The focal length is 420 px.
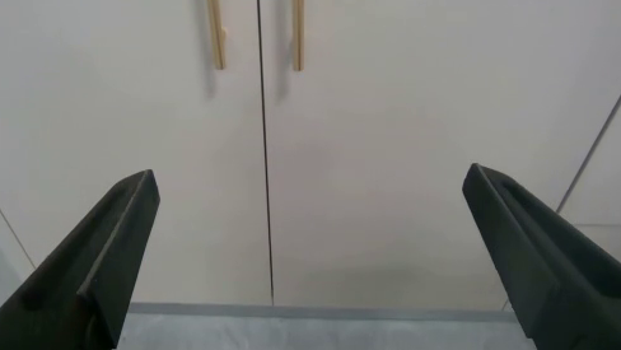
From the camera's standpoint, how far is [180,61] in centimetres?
41.6

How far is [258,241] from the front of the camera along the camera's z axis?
1.906 feet

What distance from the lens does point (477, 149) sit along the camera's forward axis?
506 mm

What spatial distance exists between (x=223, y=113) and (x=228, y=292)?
32.1 centimetres

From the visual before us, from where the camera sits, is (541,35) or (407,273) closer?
(541,35)

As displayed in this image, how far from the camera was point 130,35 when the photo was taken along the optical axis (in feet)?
1.298

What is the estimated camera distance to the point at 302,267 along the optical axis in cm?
62.1

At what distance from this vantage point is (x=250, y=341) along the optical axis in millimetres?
722

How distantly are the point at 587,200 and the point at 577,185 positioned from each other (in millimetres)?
37

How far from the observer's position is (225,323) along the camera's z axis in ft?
2.438

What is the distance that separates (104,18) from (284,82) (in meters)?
0.181

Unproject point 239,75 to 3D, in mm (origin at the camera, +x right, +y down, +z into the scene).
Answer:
(-73, -101, 428)

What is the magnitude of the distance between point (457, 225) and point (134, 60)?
457mm

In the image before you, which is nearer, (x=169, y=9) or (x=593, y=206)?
(x=169, y=9)

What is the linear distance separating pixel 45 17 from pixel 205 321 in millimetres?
559

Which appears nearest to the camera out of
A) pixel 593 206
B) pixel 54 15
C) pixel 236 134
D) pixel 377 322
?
pixel 54 15

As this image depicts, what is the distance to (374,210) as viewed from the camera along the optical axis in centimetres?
55.7

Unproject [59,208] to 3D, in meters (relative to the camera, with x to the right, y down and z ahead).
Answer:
(-0.332, 0.043, 0.523)

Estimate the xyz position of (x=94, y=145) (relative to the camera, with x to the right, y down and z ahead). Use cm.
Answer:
(-25.2, -3.4, 46.9)

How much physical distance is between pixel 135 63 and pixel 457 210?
433 mm

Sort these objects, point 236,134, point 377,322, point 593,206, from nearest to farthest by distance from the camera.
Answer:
point 236,134
point 593,206
point 377,322

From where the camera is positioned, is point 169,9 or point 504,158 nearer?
point 169,9

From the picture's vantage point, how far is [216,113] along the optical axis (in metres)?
0.455
